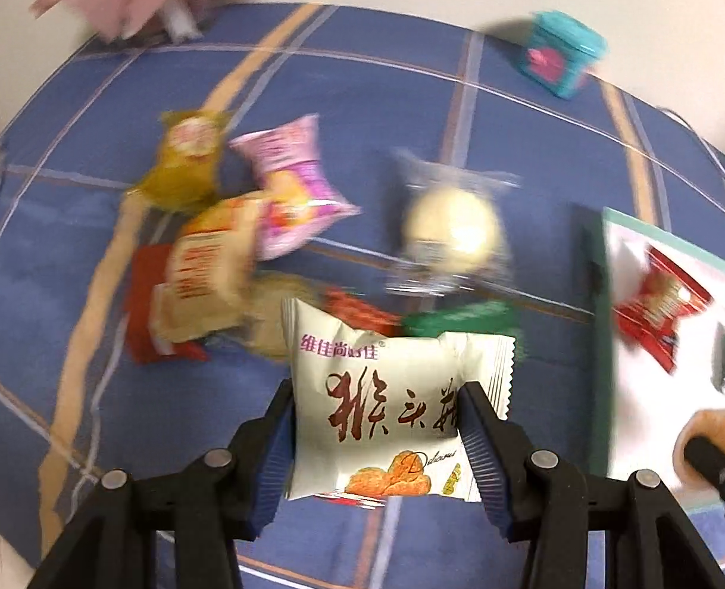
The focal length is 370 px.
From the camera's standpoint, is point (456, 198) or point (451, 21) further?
point (451, 21)

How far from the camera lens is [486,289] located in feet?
0.782

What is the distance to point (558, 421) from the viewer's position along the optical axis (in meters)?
0.205

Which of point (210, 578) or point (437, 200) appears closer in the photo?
point (210, 578)

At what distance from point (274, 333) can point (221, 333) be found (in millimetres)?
33

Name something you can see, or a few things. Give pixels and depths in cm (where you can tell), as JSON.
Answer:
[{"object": "white snack packet", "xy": [394, 409], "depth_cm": 10.9}, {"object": "orange packet", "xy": [210, 266], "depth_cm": 17.6}, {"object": "yellow packet", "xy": [186, 159], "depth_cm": 21.6}, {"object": "pink packet", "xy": [290, 189], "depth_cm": 22.3}, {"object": "green packet", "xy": [460, 320], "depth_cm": 19.8}, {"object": "clear-wrapped round pastry", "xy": [454, 230]}]

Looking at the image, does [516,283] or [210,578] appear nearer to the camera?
[210,578]

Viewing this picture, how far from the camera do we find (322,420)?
104 mm

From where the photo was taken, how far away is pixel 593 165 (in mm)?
293

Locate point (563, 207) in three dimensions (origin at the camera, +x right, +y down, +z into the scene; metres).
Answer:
(0.169, -0.073, 0.269)

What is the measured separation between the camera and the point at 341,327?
0.377 feet

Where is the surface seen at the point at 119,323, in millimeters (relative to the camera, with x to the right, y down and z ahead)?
(-171, 20, 216)

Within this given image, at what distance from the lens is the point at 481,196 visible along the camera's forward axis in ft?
0.730

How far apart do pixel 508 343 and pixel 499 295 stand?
11.4 centimetres

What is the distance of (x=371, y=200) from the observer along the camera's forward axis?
0.260m

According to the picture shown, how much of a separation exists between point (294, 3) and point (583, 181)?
1.486 feet

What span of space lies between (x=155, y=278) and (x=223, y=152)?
0.130 m

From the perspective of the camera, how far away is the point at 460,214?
21.5cm
